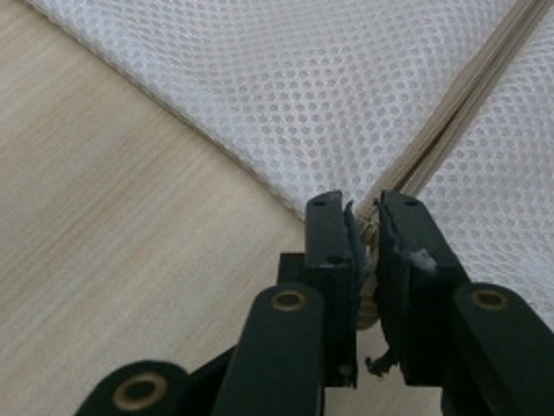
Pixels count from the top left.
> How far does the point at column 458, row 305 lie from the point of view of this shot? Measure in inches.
2.6 inches
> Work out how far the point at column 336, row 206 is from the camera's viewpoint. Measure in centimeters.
9.7 centimeters
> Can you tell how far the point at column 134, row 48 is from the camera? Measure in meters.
0.158 meters
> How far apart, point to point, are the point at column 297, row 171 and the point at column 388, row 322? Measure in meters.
0.065 meters
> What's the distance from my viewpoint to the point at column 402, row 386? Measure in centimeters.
11.1 centimeters
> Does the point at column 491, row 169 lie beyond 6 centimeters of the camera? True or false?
true
